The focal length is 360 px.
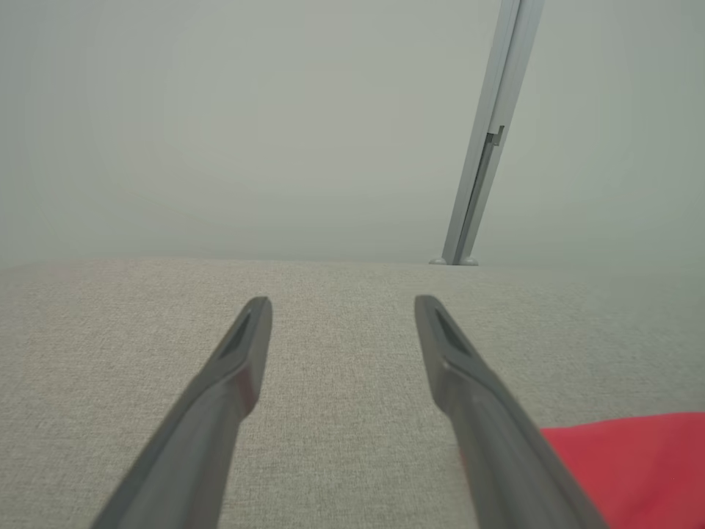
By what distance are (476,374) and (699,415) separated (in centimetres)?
25.4

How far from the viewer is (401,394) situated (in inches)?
9.47

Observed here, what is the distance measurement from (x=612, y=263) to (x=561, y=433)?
2.559 ft

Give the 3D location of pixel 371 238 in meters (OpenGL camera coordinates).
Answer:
(0.042, 0.055, -0.771)

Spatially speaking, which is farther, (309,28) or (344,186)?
(344,186)

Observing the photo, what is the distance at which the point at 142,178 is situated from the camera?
669mm

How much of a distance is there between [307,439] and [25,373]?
0.201 meters

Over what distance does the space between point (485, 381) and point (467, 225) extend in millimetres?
751

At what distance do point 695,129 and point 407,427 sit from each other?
90.4 cm

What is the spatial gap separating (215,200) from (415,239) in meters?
0.416

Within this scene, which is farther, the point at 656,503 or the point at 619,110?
the point at 619,110

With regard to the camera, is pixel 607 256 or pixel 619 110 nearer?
pixel 619 110

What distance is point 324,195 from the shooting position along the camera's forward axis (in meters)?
0.722

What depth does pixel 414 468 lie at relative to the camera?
0.194 metres

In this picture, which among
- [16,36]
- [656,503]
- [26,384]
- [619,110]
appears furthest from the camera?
[619,110]

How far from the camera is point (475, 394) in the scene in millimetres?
72

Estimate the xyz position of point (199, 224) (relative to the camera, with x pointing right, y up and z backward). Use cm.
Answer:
(-30.5, 8.0, -71.9)

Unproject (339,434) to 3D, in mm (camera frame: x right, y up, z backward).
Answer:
(-8, -101, -210)

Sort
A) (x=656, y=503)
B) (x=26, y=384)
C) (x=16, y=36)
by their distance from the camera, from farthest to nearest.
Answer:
1. (x=16, y=36)
2. (x=26, y=384)
3. (x=656, y=503)

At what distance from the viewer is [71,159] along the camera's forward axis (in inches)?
25.18

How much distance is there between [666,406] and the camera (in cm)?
24.6

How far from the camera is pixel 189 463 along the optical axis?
59mm

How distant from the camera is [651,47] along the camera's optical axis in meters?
0.645
